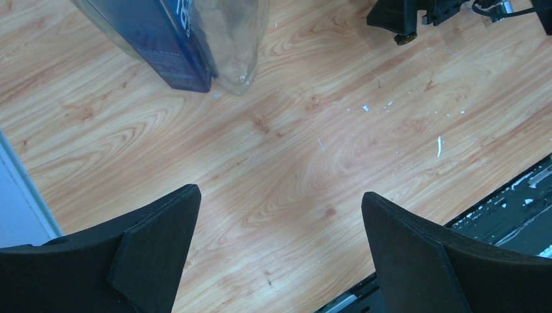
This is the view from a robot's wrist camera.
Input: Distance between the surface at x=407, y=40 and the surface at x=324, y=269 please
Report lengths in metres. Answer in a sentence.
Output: The vector from the surface at x=407, y=40 to the surface at x=324, y=269 has a length of 0.346 m.
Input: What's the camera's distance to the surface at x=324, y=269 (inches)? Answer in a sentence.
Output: In camera coordinates, the surface at x=324, y=269 has a depth of 16.8 in.
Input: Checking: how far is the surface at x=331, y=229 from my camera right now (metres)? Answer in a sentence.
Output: Looking through the camera, the surface at x=331, y=229 is about 0.431 m away.
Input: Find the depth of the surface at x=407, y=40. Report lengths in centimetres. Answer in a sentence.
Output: The surface at x=407, y=40 lies at roughly 37.0 cm from the camera.
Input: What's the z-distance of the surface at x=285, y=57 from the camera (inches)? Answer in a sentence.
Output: Relative to the camera, the surface at x=285, y=57 sits at a depth of 17.3 in.
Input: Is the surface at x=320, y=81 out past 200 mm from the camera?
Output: yes
